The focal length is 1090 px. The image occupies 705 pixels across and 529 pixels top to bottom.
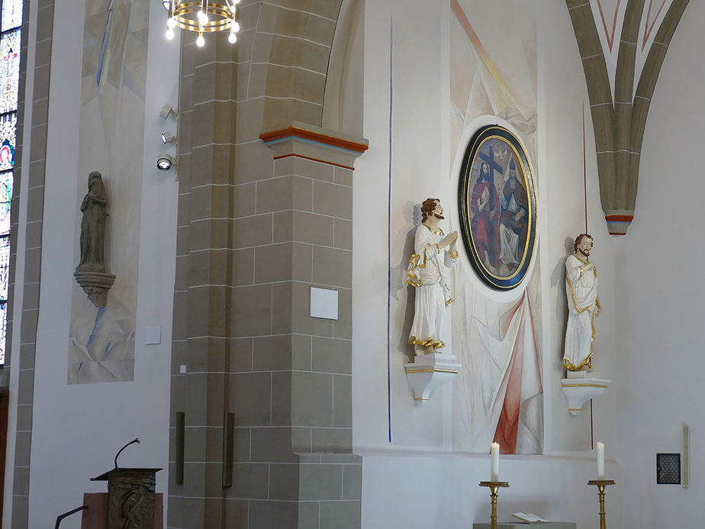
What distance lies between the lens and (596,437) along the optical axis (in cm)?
1059

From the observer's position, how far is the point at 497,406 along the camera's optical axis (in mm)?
9344

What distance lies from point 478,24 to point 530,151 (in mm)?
1315

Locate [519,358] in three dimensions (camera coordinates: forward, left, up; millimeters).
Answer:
(9711, -1492, -836)

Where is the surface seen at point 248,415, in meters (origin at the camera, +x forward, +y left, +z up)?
(7.57, 0.72, -1.05)

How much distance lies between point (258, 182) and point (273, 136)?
0.35 m

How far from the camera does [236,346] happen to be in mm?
7707

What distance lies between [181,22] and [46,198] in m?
4.06

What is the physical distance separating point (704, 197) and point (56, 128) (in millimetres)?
6226

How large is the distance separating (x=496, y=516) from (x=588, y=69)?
499 centimetres

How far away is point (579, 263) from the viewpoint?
1023cm

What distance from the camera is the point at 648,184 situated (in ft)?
36.4

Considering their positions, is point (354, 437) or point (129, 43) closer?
point (354, 437)

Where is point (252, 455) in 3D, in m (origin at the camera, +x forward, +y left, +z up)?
(7.49, 0.69, -1.31)

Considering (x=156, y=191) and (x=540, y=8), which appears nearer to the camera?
(x=156, y=191)

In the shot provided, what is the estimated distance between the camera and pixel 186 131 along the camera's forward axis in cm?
842

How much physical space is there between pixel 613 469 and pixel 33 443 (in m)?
5.51

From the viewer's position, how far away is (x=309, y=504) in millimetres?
7223

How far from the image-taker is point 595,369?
10.7 m

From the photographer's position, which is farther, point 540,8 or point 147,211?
point 540,8

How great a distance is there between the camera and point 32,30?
34.4 ft
